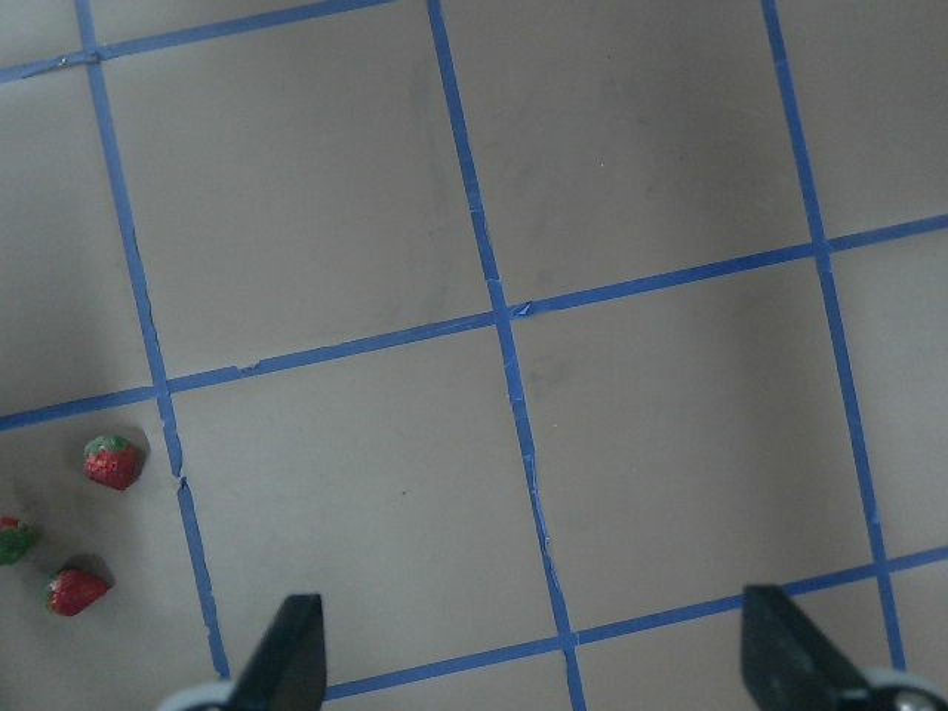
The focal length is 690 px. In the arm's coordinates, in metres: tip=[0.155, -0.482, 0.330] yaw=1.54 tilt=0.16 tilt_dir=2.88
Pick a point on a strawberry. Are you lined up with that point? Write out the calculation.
Strawberry: pixel (74, 588)
Spot straight below the gripper: (482, 461)
Gap right in the picture ≈ -0.276 m
Gap up in the picture ≈ -0.077 m
Picture right, in the arm's axes = (cos(yaw), sin(yaw)) = (cos(1.54), sin(1.54)) = (0.031, 1.000)
Picture up, in the arm's axes = (-sin(yaw), cos(yaw)) = (-1.000, 0.031)
Move = gap right · picture right + gap up · picture up = -0.276 · (0.031, 1.000) + (-0.077) · (-1.000, 0.031) = (0.068, -0.278) m
Goal = tip + move = (0.155, -0.482) + (0.068, -0.278) = (0.223, -0.760) m
Length of the move = √(0.068² + (-0.278)²) = 0.286 m
Lined up (within 0.02 m)? 0.286 ≥ 0.02, so no
